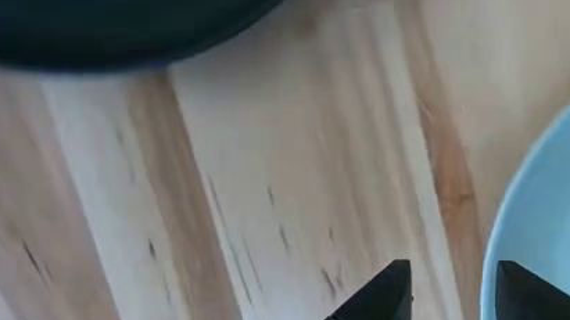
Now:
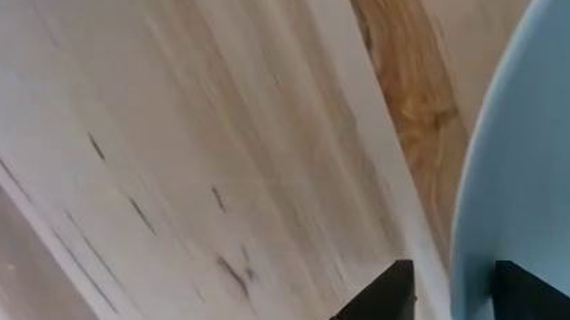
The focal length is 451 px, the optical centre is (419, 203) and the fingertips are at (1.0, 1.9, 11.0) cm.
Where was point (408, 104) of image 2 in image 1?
[446, 188]
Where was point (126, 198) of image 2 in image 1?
[279, 230]
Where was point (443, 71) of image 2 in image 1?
[467, 172]
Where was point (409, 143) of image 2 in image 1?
[445, 210]
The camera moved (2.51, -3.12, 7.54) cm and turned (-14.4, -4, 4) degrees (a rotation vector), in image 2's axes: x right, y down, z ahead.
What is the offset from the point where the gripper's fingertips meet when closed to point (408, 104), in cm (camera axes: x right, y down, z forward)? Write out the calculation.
Same point in image 1: (446, 188)
Lens distortion: small
Without the rotation = (446, 188) rotated by (14.4, 4, -4) degrees = (474, 67)
Disparity in x = 474 - 408 = 66 px
Pixels from centre = 474 - 419 = 55 px
Depth = (focal length · move right - pixels from centre · move ahead) / disparity = (451 · 2.51 - 55 · 7.54) / 66 = (1132.01 - 414.7) / 66 = 717.31 / 66 = 10.9 cm
Right of the camera = (x - centre x) · depth / focal length = (408 - 419) · 10.9 / 451 = -0.3 cm
Down from the camera = (y - centre y) · depth / focal length = (104 - 203) · 10.9 / 451 = -2.4 cm
Offset = (right, down, depth) - fingertips = (-0.3, -2.4, 10.9) - (1.0, 1.9, 11.0) = (-1.3, -4.3, -0.1) cm
Between the fingers? no
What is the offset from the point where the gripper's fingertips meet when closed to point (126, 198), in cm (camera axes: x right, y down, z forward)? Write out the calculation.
Same point in image 1: (279, 230)
Lens distortion: small
Without the rotation = (279, 230) rotated by (14.4, 4, -4) degrees = (309, 125)
Disparity in x = 309 - 126 = 183 px
Pixels from centre = 309 - 419 = -110 px
Depth = (focal length · move right - pixels from centre · move ahead) / disparity = (451 · 2.51 - (-110) · 7.54) / 183 = (1132.01 - (-829.4)) / 183 = 1961.41 / 183 = 10.7 cm
Right of the camera = (x - centre x) · depth / focal length = (126 - 419) · 10.7 / 451 = -7.0 cm
Down from the camera = (y - centre y) · depth / focal length = (198 - 203) · 10.7 / 451 = -0.1 cm
Offset = (right, down, depth) - fingertips = (-7.0, -0.1, 10.7) - (1.0, 1.9, 11.0) = (-8.0, -2.0, -0.3) cm
Between the fingers? no
